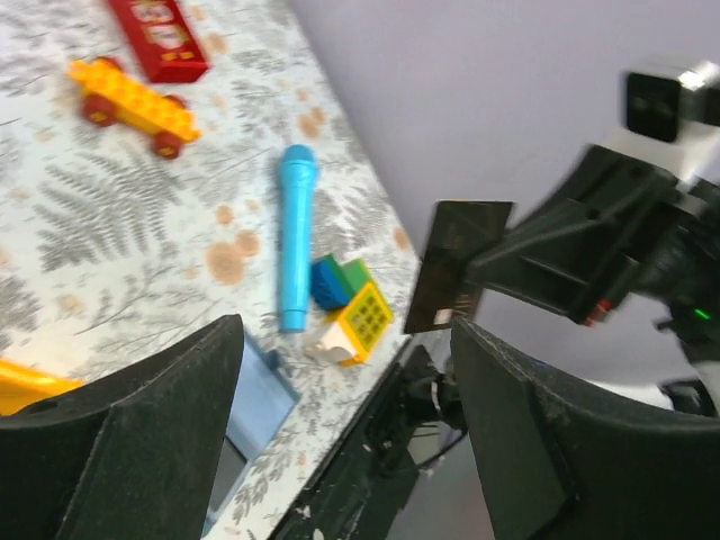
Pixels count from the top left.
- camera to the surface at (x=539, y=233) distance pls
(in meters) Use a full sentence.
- The estimated depth of the surface at (x=539, y=233) from the camera is 0.254 m.
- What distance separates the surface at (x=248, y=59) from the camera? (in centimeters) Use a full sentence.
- The surface at (x=248, y=59) appears at a camera distance of 58.2 cm.
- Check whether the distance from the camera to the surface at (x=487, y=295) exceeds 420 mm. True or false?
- true
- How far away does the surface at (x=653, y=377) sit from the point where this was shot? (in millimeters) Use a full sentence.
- The surface at (x=653, y=377) has a depth from the camera of 722 mm.
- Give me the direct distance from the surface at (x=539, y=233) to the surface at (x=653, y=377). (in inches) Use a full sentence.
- The surface at (x=539, y=233) and the surface at (x=653, y=377) sit about 25.2 in from each other.
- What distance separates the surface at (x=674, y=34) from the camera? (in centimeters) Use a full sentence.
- The surface at (x=674, y=34) has a depth from the camera of 54.5 cm.
